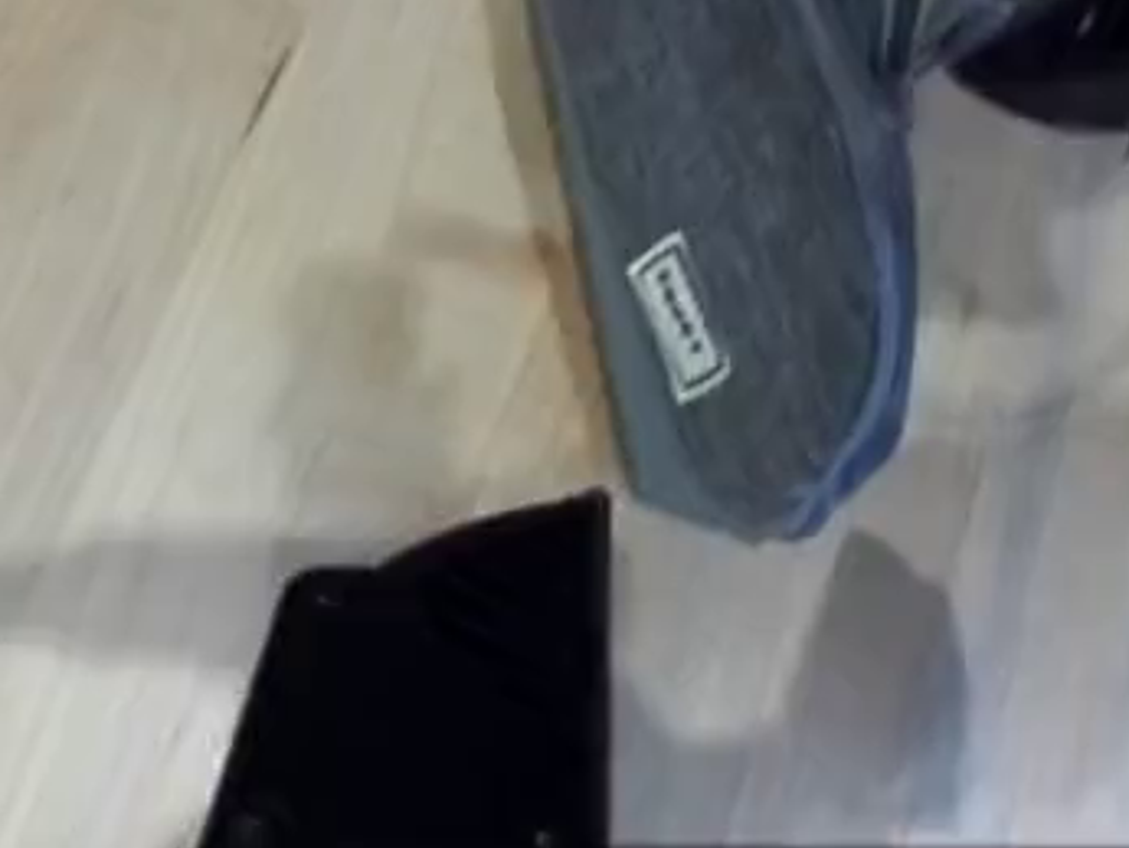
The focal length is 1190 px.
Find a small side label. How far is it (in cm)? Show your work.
Position in the image: (665, 283)
Opposite edges: (654, 251), (706, 395)
Size in the image = sqrt((706 - 654)^2 + (395 - 251)^2) = 153 px
Actual size ≈ 3.8 cm
Distance from the camera = focal length * actual size / size in the image = 1190 * 3.8 / 153 = 29.6 cm
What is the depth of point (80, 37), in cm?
31.6
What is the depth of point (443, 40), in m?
0.340
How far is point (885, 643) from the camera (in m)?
0.331
